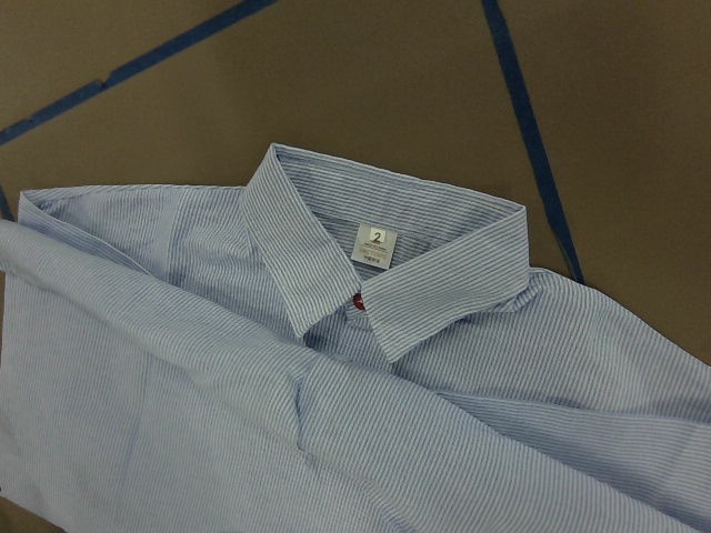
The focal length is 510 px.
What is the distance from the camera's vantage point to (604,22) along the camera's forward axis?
28.0 cm

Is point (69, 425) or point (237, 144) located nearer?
point (237, 144)

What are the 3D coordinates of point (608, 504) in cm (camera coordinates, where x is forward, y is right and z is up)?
(28.3, 13.9, -13.3)

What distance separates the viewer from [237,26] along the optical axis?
33.2cm

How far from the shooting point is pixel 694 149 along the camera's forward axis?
0.28 m

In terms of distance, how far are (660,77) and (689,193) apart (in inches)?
2.58

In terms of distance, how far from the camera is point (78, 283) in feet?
1.18

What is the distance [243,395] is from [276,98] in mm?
194

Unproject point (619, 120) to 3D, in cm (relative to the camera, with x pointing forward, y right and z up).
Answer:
(28.6, 14.6, 8.0)

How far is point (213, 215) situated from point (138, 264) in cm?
7.4

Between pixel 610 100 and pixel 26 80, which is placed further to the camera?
pixel 26 80

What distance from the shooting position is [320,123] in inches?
13.03

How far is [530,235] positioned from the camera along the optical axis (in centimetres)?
30.9

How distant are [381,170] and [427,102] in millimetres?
49

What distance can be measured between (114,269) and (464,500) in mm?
271

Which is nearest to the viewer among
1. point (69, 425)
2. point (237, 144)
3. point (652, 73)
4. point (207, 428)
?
point (652, 73)

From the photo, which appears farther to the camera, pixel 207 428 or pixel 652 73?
pixel 207 428

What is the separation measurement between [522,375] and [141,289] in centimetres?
25.7

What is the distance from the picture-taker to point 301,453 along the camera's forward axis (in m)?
0.35

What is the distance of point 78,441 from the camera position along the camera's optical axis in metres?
0.40

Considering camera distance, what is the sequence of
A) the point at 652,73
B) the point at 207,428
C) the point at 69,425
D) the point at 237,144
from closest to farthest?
1. the point at 652,73
2. the point at 237,144
3. the point at 207,428
4. the point at 69,425

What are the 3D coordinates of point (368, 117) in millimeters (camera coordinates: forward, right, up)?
(323, 7, 93)

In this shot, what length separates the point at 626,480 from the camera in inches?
12.05
